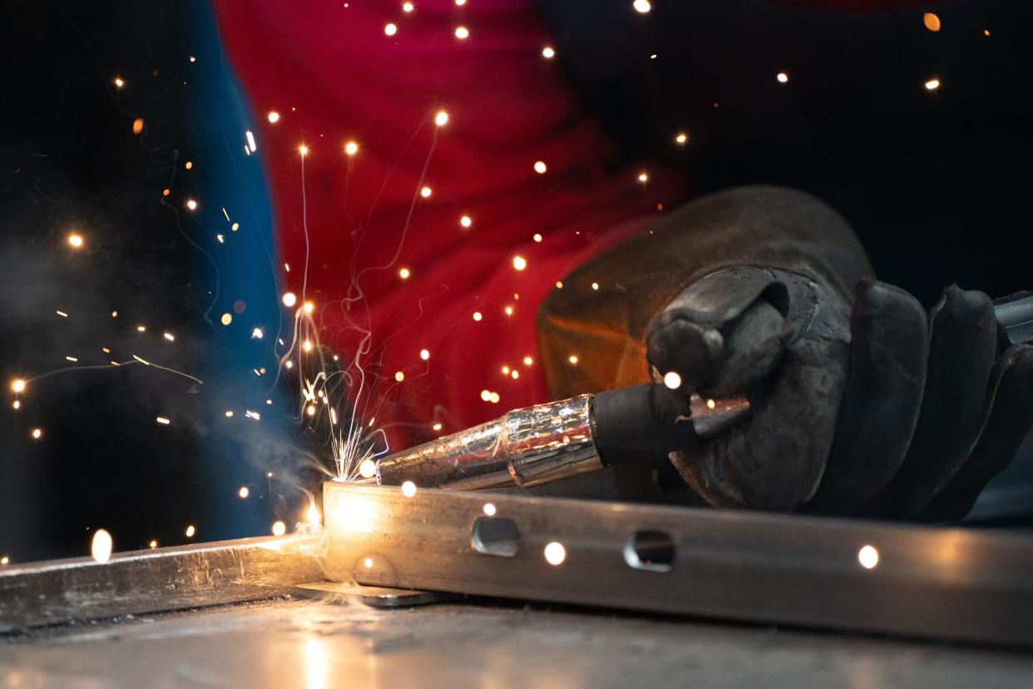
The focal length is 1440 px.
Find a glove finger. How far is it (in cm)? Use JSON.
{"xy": [875, 398], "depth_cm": 53.3}
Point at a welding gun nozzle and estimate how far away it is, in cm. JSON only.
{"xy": [563, 439], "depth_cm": 55.0}
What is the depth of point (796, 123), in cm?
66.8
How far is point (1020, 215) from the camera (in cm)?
65.0
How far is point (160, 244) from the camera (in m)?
0.726
